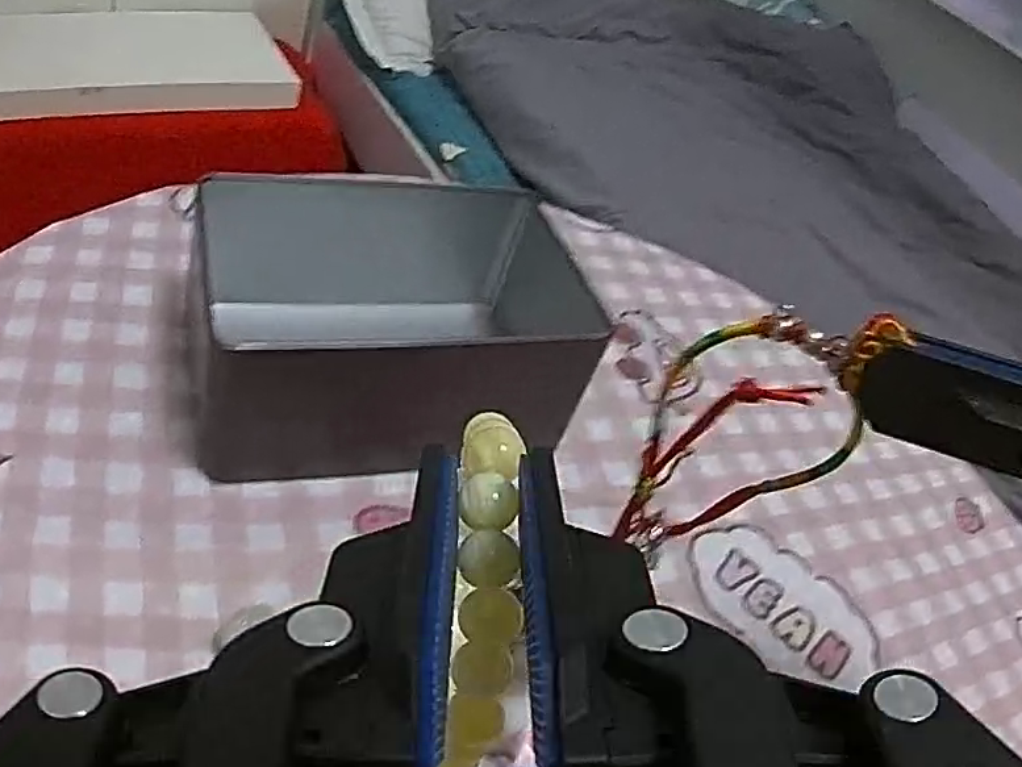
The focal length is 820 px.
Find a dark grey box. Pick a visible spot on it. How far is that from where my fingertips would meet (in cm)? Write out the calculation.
Where the fingertips would meet: pixel (487, 479), depth ≈ 13.1 cm
Dark grey box: pixel (362, 316), depth ≈ 35.4 cm
Forward = object depth − fingertip depth = 35.4 − 13.1 = 22.3 cm
Right of the fingertips ≈ -5.5 cm
Down from the fingertips ≈ -1.3 cm
Total distance = √(forward² + right² + down²) = √(22.3² + (-5.5)² + (-1.3)²) = 23.0 cm
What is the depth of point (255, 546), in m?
0.249
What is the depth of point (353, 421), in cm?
26.5
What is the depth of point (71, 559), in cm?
22.1
